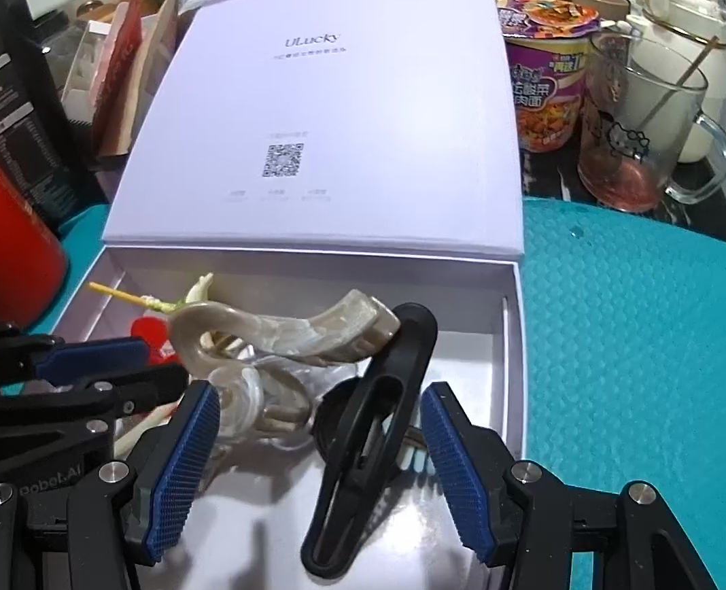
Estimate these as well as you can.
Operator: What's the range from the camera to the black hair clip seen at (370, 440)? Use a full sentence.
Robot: From the viewpoint of this photo, the black hair clip seen at (370, 440) is 6 inches away.
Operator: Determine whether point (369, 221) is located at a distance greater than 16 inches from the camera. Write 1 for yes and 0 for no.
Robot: 0
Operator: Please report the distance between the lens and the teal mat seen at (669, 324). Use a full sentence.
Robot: Along the camera's viewing axis, the teal mat seen at (669, 324) is 7 inches out.
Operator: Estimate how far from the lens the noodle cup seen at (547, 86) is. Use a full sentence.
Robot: From the lens, the noodle cup seen at (547, 86) is about 10 inches away.
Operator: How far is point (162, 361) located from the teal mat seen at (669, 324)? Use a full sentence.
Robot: The real-world distance between point (162, 361) and the teal mat seen at (669, 324) is approximately 11 inches.
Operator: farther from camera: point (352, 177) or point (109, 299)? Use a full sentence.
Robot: Between point (352, 177) and point (109, 299), the one lying at greater depth is point (109, 299).
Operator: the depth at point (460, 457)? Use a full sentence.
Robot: The distance from the camera to point (460, 457) is 4 inches.
